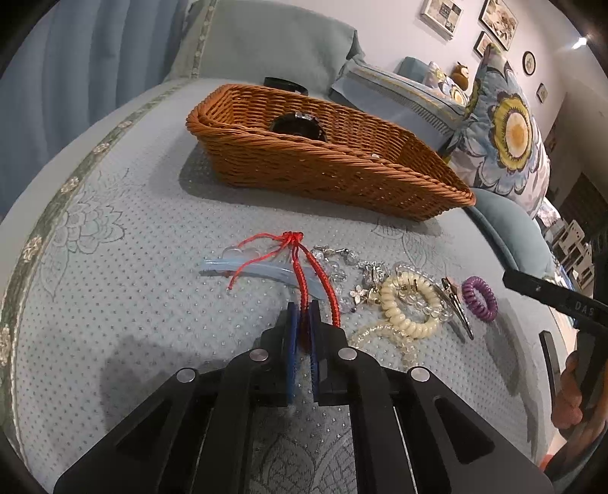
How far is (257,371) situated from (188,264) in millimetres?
85

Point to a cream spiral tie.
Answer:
(409,304)

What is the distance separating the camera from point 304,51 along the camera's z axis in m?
0.768

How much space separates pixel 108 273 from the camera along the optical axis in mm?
106

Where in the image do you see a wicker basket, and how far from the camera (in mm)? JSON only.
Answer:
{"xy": [342, 171], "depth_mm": 171}

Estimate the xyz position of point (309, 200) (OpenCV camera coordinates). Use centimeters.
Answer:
(0.6, -4.7, 20.8)

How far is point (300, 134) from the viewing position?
20.7cm

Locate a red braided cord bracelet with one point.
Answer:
(300, 262)

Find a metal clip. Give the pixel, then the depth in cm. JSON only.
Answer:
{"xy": [458, 304], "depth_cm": 15.2}

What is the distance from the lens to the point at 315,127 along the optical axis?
0.203 metres

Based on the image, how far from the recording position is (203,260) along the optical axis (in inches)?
5.28

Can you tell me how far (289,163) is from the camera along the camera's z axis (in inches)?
6.39

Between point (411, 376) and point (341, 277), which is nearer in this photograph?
point (411, 376)

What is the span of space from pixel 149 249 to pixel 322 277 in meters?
0.112

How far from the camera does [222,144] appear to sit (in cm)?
14.3

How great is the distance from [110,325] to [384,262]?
0.191 meters

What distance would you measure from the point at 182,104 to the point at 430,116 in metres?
0.589

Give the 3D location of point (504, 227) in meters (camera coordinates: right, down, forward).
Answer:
(0.391, -0.046, 0.329)

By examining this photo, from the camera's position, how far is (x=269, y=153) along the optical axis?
0.487ft

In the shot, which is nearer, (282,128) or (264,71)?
(282,128)

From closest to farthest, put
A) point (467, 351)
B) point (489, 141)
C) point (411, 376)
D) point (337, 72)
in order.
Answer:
point (411, 376) → point (467, 351) → point (489, 141) → point (337, 72)

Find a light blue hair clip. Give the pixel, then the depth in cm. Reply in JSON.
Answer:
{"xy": [258, 268], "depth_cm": 13.8}
